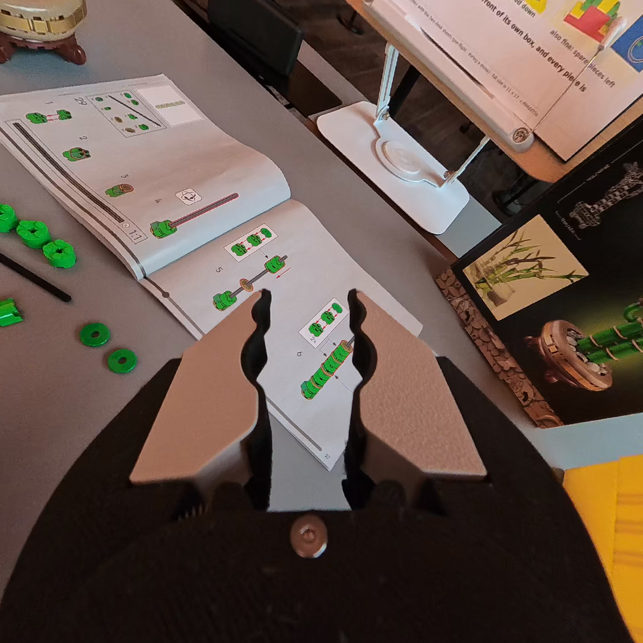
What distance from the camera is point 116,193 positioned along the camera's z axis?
0.239 m

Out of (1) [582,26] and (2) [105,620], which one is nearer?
(2) [105,620]

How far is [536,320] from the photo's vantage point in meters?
0.296

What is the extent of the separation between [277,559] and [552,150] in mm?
378

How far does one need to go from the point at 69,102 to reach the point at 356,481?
0.396 metres

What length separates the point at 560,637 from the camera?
0.042 meters

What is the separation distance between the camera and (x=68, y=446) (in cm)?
17.0

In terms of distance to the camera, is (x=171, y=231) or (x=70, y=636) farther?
(x=171, y=231)

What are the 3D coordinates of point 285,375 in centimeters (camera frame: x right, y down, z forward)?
(-2.8, 4.2, 24.1)

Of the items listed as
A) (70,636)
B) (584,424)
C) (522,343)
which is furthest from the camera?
(584,424)

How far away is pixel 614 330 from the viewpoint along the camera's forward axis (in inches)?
10.09

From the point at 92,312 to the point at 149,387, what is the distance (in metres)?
0.163

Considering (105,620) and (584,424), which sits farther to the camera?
(584,424)

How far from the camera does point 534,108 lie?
280 mm

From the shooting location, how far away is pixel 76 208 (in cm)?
22.1

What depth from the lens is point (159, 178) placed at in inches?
10.30

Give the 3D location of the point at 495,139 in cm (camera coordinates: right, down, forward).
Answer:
(16.9, -17.9, 30.8)

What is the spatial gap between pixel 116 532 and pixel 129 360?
0.554 ft

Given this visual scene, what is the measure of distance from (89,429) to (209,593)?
0.587 feet

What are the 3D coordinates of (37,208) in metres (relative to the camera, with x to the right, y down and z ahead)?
(-0.204, -0.081, 0.218)

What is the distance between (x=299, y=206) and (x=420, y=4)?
20.6 cm

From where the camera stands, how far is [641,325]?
0.798 feet

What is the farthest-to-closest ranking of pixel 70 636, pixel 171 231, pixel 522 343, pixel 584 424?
pixel 584 424
pixel 522 343
pixel 171 231
pixel 70 636
